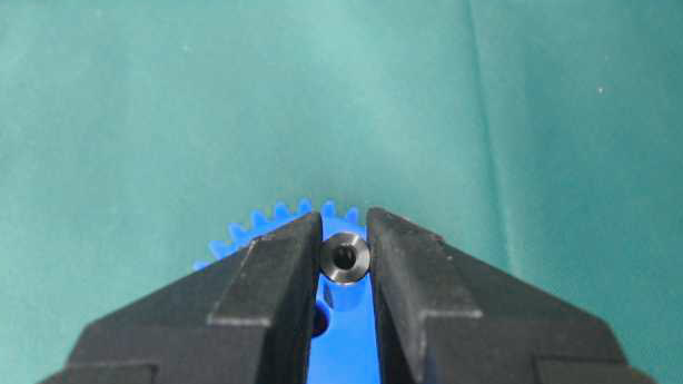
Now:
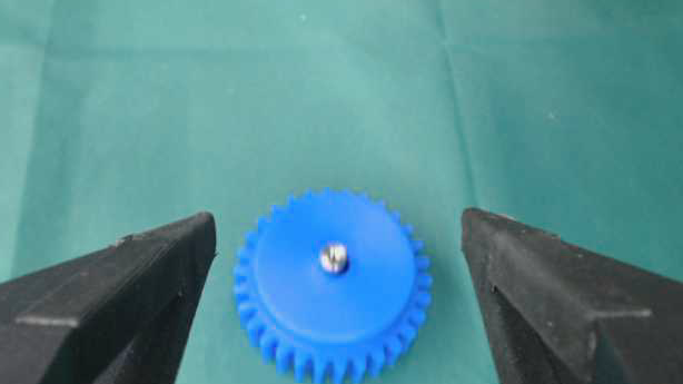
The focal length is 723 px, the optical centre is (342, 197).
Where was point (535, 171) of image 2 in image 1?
[575, 168]
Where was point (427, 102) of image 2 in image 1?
[441, 70]
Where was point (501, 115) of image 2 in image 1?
[535, 88]
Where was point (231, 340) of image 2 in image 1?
out of view
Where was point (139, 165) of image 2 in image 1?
[65, 153]
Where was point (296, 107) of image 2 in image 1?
[270, 74]
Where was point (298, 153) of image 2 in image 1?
[272, 138]
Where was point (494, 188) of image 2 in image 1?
[521, 191]
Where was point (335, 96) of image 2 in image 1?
[321, 58]
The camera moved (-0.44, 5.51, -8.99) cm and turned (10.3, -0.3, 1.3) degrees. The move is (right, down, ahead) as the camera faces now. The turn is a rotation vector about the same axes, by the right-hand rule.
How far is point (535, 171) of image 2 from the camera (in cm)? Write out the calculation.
Same point in image 1: (575, 168)
Lens distortion: small
With the camera's turn undone = (575, 168) rotated by (-10.3, 0.3, -1.3) degrees = (582, 293)
Shift in y = 293 - 171 = 122 px
Pixels from centre = 293 - 197 = 96 px
Depth = (focal length * move down - pixels from centre * move ahead) / shift = (723 * 5.51 - 96 * (-8.99)) / 122 = (3983.73 - (-863.04)) / 122 = 4846.77 / 122 = 39.7 cm
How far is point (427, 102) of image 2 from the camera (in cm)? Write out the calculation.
Same point in image 1: (441, 70)
Lens distortion: small
With the camera's turn undone = (441, 70) rotated by (-10.3, 0.3, -1.3) degrees = (442, 199)
Shift in y = 199 - 102 = 97 px
Pixels from centre = 199 - 197 = 2 px
Depth = (focal length * move down - pixels from centre * move ahead) / shift = (723 * 5.51 - 2 * (-8.99)) / 97 = (3983.73 - (-17.98)) / 97 = 4001.71 / 97 = 41.3 cm
